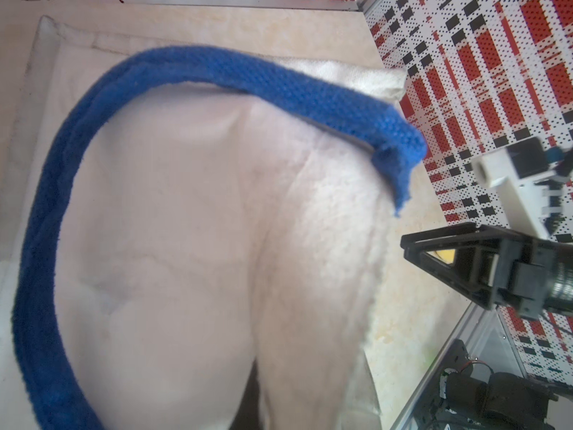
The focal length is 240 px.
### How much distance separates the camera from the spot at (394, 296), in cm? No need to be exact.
48

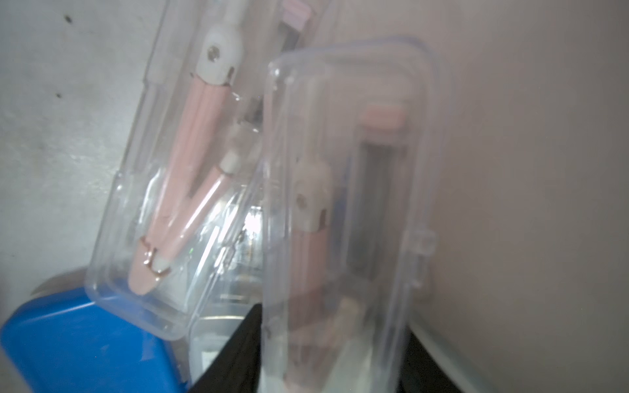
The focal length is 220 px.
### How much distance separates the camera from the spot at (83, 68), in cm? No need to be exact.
10

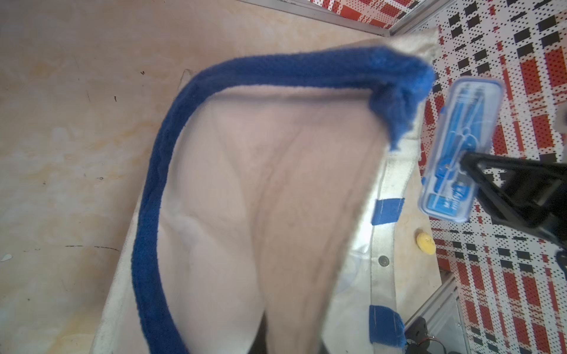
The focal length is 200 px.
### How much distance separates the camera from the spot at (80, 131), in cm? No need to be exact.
24

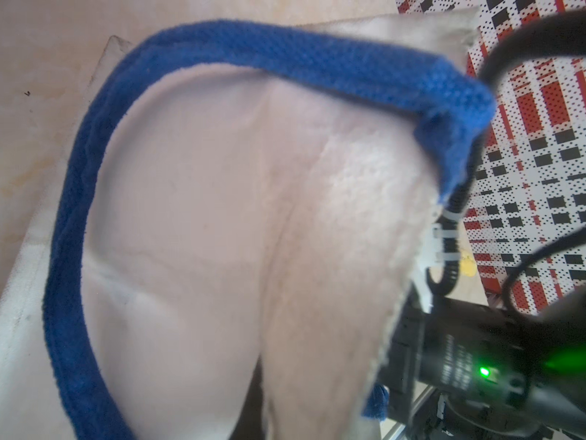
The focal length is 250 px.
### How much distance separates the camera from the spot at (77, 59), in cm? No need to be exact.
25

